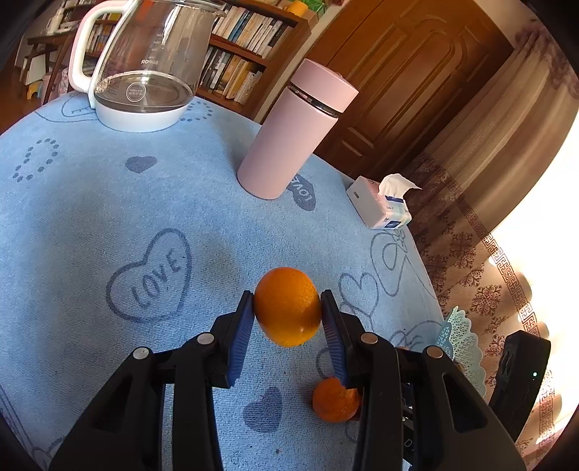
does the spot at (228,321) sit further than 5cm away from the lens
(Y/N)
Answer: Y
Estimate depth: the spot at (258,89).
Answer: 87.5cm
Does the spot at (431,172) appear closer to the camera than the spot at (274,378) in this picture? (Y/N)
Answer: N
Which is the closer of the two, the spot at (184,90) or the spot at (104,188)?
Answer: the spot at (104,188)
